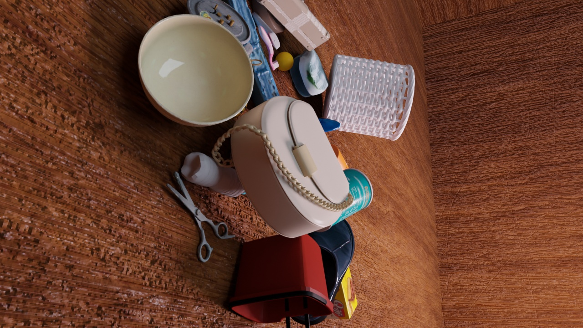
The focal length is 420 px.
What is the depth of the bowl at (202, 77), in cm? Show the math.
Edges: (138, 70), (253, 70)
Actual size ≈ 15.4 cm
Size in pixels = 253 - 138 = 115 px
Depth = focal length · actual size / size in pixels = 420 · 15.4 / 115 = 56.2 cm
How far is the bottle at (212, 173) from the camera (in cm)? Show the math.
Edges: (181, 168), (244, 192)
Actual size ≈ 10.4 cm
Size in pixels = √((244 - 181)² + (192 - 168)²) = 67 px
Depth = focal length · actual size / size in pixels = 420 · 10.4 / 67 = 65.2 cm
